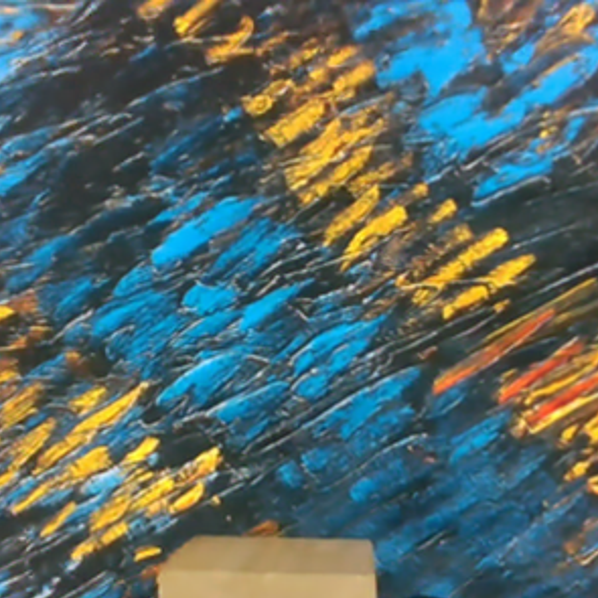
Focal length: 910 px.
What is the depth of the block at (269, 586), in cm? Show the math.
Real size ≈ 5.8 cm
Endpoints: (157, 586), (376, 586)
Size in pixels = 376 - 157 = 219 px
Depth = focal length * real size / size in pixels = 910 * 5.8 / 219 = 24.1 cm
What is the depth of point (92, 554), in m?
0.30
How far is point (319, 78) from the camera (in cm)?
29.9
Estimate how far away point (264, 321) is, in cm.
30.0
